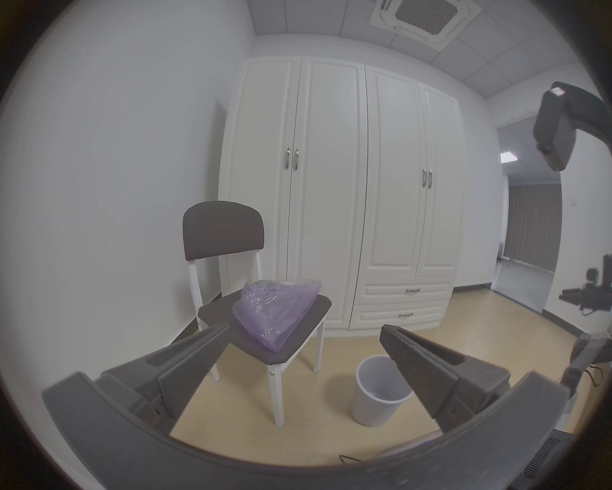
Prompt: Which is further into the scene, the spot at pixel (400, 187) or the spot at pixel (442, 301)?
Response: the spot at pixel (442, 301)

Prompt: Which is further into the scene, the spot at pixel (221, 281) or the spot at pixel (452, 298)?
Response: the spot at pixel (452, 298)

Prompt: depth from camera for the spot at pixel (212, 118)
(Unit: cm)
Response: 90.1 cm

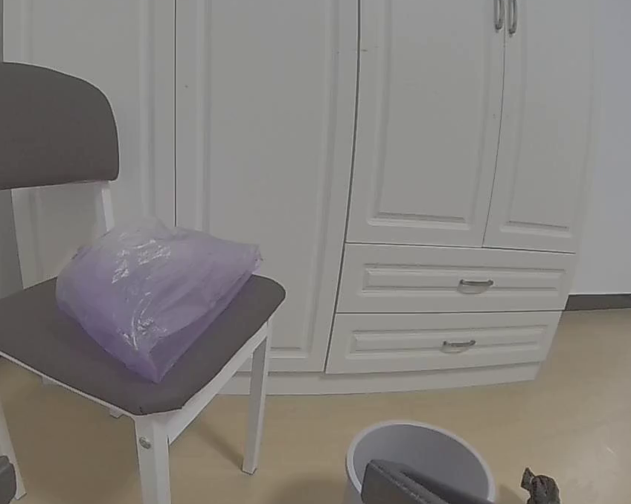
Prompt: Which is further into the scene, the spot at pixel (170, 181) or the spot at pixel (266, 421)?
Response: the spot at pixel (266, 421)

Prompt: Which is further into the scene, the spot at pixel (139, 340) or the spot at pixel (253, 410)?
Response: the spot at pixel (253, 410)

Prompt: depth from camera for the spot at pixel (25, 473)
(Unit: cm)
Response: 57.4 cm

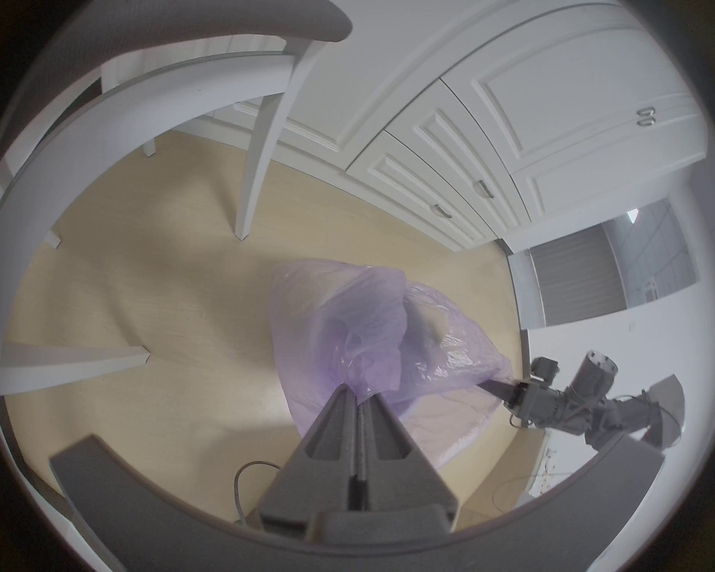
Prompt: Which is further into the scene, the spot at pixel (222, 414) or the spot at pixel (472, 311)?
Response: the spot at pixel (472, 311)

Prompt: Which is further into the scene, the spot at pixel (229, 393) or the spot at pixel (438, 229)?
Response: the spot at pixel (438, 229)

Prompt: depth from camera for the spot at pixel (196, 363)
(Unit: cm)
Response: 29.3 cm

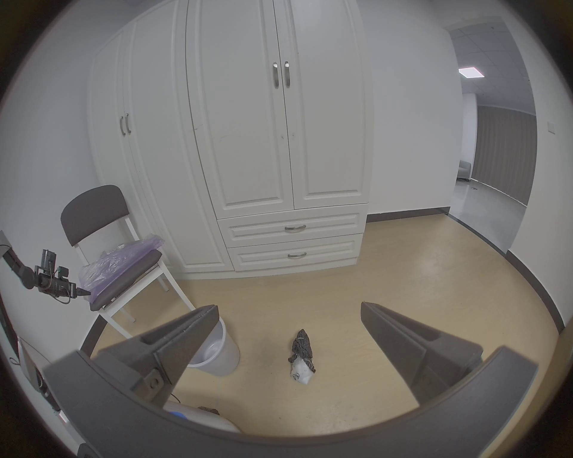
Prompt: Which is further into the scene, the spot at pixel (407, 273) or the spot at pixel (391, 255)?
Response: the spot at pixel (391, 255)

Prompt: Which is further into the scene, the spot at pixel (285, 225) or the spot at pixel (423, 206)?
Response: the spot at pixel (423, 206)

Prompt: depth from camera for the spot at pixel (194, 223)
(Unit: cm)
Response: 75.8 cm

